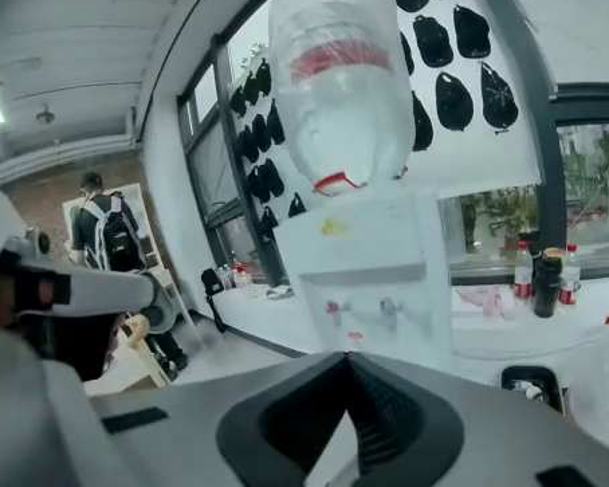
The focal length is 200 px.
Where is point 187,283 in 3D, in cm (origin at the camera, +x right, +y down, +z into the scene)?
(-148.2, 47.6, 245.4)

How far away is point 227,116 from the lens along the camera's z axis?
1.399 m

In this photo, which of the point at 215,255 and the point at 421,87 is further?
the point at 215,255

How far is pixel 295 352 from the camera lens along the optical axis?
121.3cm

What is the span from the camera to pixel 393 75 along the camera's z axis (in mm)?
290

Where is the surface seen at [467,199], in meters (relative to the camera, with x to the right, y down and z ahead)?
(0.668, -0.201, 0.667)

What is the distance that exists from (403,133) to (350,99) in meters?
0.108

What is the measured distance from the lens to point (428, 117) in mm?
650

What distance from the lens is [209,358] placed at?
1.566 m

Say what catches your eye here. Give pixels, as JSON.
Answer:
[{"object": "dispenser", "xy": [368, 274]}]

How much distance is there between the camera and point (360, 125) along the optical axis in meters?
0.307

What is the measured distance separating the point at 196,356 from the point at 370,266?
2022mm

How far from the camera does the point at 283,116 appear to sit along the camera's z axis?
391 mm

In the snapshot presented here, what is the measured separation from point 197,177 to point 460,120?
2.259 metres

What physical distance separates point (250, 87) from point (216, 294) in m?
1.753

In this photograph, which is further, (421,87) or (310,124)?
(421,87)

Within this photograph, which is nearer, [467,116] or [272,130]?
[467,116]

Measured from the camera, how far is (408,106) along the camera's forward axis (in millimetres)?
308
